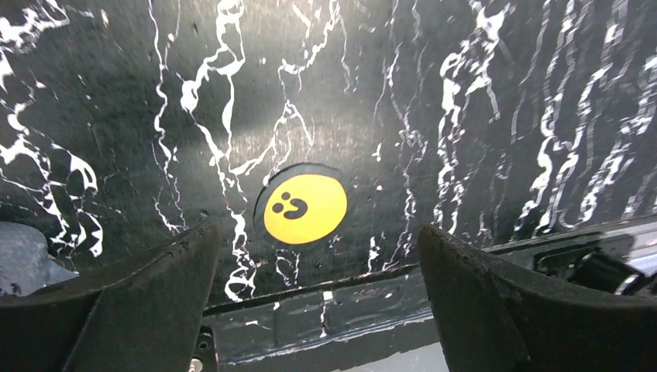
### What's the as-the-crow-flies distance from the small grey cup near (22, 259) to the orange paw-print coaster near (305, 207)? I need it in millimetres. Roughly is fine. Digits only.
192

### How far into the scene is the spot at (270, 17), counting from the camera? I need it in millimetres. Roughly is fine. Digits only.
230

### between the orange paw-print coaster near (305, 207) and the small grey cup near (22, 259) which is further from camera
orange paw-print coaster

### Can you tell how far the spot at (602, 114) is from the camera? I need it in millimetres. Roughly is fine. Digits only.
381

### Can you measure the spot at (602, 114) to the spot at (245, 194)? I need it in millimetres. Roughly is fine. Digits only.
410

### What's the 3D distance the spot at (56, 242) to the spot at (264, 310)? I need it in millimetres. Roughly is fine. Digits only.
180

